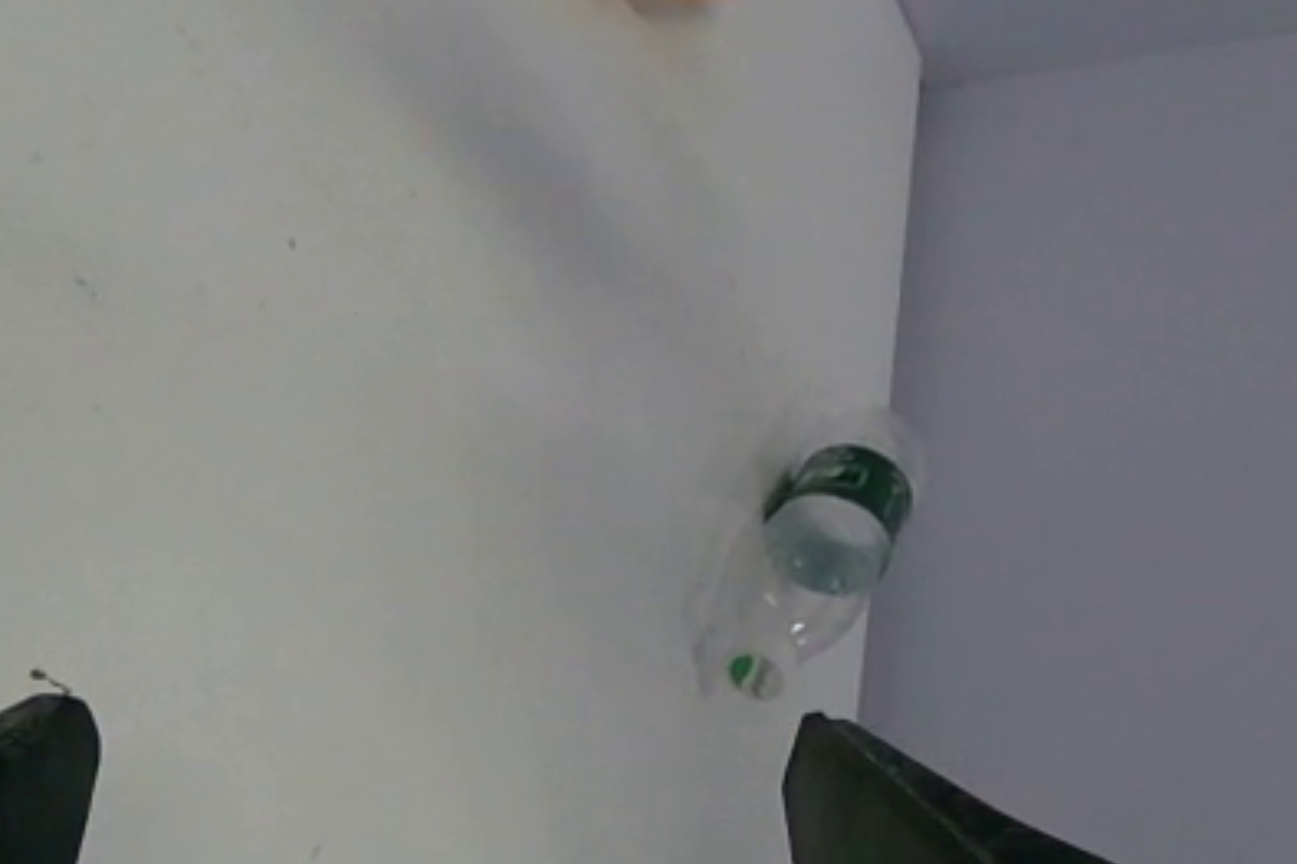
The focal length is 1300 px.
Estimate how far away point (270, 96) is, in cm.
35.8
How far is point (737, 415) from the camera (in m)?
0.658
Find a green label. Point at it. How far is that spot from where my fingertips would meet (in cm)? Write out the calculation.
Where the fingertips would meet: pixel (433, 734), depth ≈ 14.9 cm
Green label: pixel (861, 477), depth ≈ 68.6 cm
Forward = object depth - fingertip depth = 68.6 - 14.9 = 53.7 cm
Right of the fingertips ≈ 20.6 cm
Down from the fingertips ≈ -7.6 cm
Total distance = √(forward² + right² + down²) = √(53.7² + 20.6² + (-7.6)²) = 58.0 cm
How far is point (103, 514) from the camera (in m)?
0.315
